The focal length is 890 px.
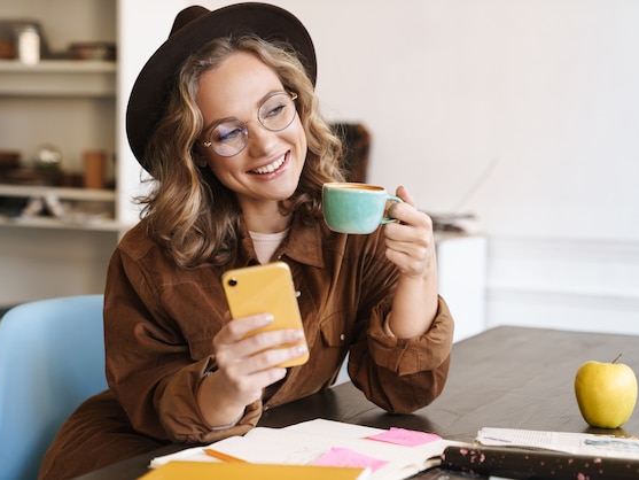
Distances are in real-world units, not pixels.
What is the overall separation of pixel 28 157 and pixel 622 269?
3037 millimetres

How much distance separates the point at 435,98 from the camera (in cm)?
414

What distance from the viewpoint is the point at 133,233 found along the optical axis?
68.2 inches

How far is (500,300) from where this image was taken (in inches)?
161

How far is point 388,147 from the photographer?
4249 millimetres

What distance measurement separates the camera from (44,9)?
4.58 meters

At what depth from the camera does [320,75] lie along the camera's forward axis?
4.37m

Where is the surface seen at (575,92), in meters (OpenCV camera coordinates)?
(1.12, -0.64, 3.88)

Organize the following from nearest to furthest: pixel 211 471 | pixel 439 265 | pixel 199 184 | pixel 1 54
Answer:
pixel 211 471 → pixel 199 184 → pixel 439 265 → pixel 1 54

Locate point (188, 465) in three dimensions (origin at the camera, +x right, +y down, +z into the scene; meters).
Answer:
(-0.17, 0.29, 1.15)

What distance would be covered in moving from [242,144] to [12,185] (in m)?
3.07

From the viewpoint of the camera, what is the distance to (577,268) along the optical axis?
3.94 meters

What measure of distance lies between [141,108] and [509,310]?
268 centimetres

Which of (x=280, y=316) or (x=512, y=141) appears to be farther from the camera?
(x=512, y=141)

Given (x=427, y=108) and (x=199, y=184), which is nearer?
(x=199, y=184)

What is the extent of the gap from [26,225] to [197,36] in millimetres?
2977

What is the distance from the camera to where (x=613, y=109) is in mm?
3810

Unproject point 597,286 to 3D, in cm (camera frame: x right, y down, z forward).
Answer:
(122, 20, 391)

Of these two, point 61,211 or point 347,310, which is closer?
point 347,310

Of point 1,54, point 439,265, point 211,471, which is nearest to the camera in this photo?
point 211,471

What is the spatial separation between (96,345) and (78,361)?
6 cm

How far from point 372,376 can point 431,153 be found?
2.66 m

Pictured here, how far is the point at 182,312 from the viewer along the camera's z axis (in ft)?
5.32
